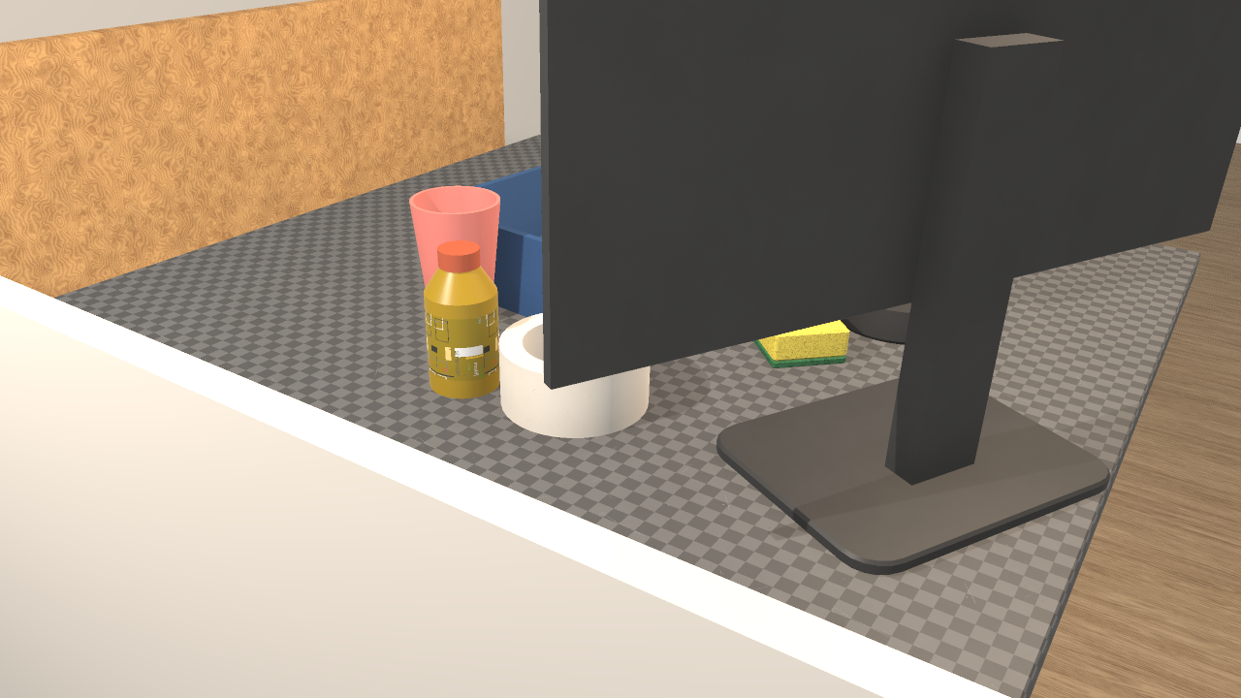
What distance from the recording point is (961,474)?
0.66 meters

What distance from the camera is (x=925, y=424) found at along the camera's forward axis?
624 mm

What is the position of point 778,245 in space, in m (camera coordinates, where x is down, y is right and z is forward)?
(-0.055, 0.084, 0.541)

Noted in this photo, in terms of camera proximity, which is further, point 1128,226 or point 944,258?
point 1128,226

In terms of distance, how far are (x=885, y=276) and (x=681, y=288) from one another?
0.14m

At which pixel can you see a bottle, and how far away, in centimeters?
(461, 324), 72.2 centimeters

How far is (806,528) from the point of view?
610mm

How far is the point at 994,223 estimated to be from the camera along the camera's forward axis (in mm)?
580

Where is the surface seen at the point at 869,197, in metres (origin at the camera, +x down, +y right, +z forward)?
(-0.084, 0.137, 0.560)

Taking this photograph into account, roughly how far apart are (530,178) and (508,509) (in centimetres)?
69.8

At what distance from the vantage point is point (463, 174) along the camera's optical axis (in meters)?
1.25

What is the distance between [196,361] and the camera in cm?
45.0

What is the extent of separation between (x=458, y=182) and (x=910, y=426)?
2.418 ft

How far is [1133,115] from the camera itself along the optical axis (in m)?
0.65

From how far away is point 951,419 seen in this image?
25.02 inches

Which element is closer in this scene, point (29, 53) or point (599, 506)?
point (599, 506)

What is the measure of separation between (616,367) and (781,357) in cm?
30.8

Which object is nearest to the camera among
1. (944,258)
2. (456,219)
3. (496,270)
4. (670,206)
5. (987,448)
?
(670,206)
